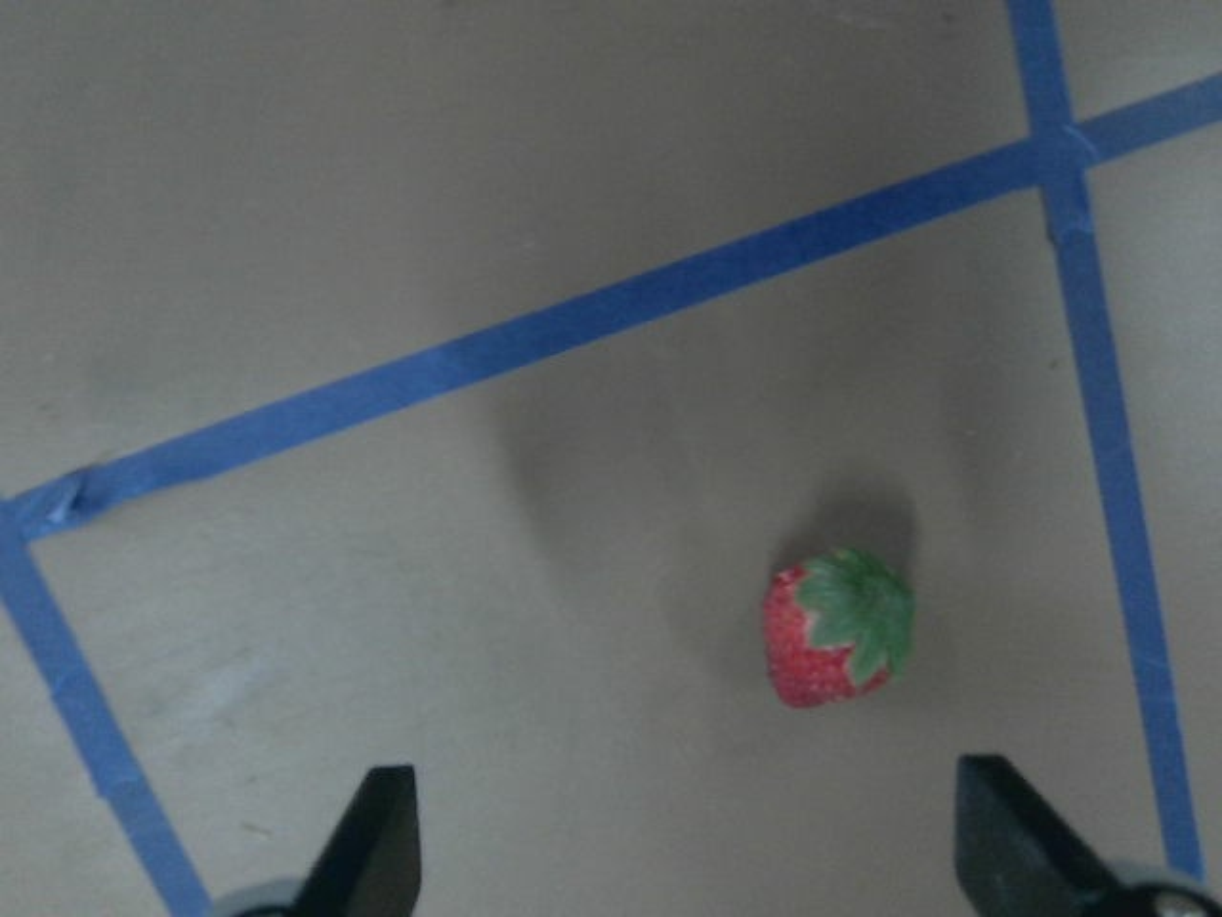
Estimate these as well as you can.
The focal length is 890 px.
Width across the strawberry, please. Reply in plain English.
My estimate is 31 millimetres.

depth of the strawberry
Reply in plain English.
Looks like 181 millimetres.

